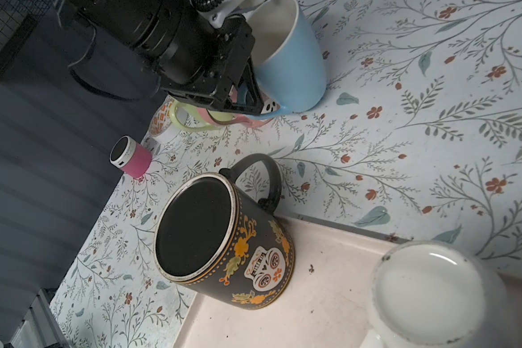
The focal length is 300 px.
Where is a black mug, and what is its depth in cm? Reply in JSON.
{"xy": [224, 248], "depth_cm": 24.2}
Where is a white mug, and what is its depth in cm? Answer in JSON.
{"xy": [441, 333], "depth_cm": 14.4}
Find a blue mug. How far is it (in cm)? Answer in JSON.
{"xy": [287, 53], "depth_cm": 31.3}
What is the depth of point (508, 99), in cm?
26.6
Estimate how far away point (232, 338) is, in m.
0.333
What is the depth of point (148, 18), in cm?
22.2
